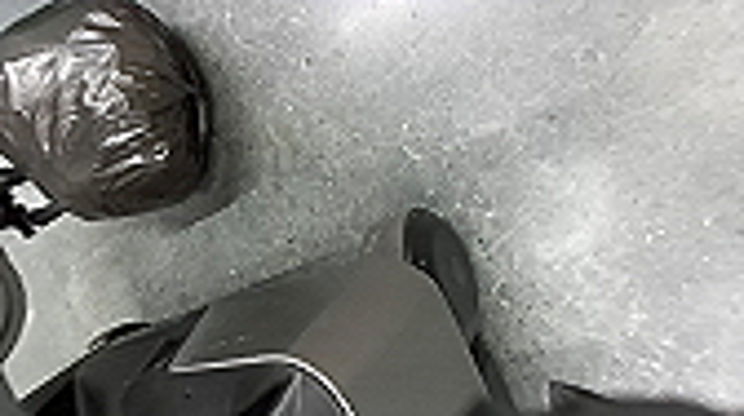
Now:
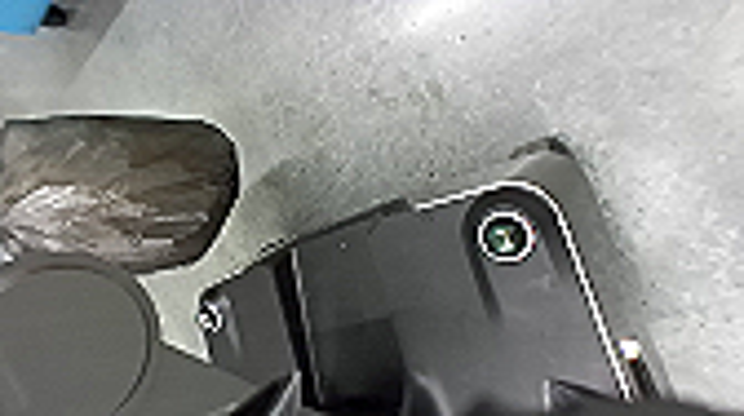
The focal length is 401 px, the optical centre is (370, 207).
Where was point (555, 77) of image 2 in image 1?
[427, 118]
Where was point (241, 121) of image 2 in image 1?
hidden
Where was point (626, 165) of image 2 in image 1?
[525, 241]
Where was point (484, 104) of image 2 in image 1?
[344, 151]
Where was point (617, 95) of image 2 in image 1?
[507, 144]
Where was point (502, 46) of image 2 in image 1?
[358, 74]
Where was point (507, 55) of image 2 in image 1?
[364, 86]
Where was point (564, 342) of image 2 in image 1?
out of view
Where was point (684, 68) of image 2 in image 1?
[590, 109]
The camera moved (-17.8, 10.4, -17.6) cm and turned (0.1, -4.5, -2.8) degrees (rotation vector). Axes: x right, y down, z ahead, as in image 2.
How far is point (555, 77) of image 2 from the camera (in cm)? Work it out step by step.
Match in image 1: (427, 118)
Lens distortion: small
With the camera's turn undone = (427, 118) rotated by (-0.1, 4.5, 2.8) degrees = (464, 121)
Disparity in x = 464 − 555 = -91 px
Pixels from centre = 464 − 370 = 94 px
Depth = (focal length × move right − pixels from centre × move ahead) ÷ disparity = (401 × (-17.8) − 94 × (-17.6)) ÷ (-91) = (-7137.8 − (-1654.4)) ÷ (-91) = -5483.4 ÷ (-91) = 60.3 cm
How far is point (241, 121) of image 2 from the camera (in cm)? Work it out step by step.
Match in image 1: hidden, so can't triangulate
Estimated depth ≈ 96.5 cm
